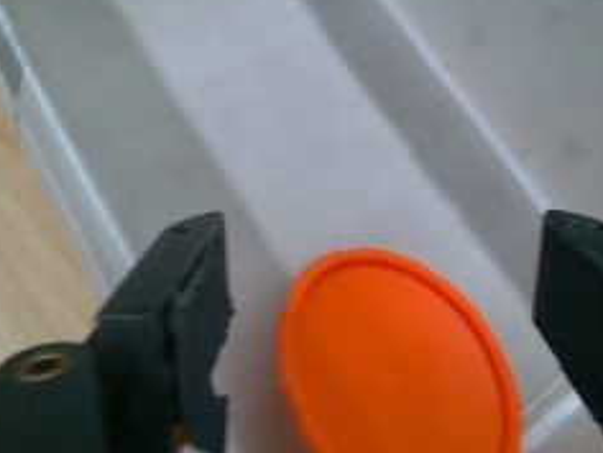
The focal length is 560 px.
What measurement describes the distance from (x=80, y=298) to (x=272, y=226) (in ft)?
0.38

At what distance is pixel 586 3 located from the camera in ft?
0.94

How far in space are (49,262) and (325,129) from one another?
0.616ft

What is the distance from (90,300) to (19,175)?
0.293 ft

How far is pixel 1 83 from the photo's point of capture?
0.546 feet

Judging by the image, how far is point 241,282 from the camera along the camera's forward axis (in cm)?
33.0

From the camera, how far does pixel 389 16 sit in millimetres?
420

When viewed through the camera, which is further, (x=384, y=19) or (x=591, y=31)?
(x=384, y=19)

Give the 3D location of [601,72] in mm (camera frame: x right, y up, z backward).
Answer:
(169, 86, -298)

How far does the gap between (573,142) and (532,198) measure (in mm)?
53

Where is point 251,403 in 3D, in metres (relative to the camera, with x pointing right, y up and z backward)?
(-0.026, -0.095, -0.306)

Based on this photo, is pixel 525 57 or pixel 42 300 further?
pixel 525 57

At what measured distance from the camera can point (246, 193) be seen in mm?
352

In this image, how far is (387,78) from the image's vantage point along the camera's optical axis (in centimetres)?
39.9

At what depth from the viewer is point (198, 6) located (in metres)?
0.40

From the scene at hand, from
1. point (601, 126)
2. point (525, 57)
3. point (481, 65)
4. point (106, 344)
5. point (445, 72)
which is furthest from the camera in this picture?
point (445, 72)

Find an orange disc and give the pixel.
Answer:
(397, 380)

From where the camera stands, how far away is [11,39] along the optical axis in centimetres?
14.5
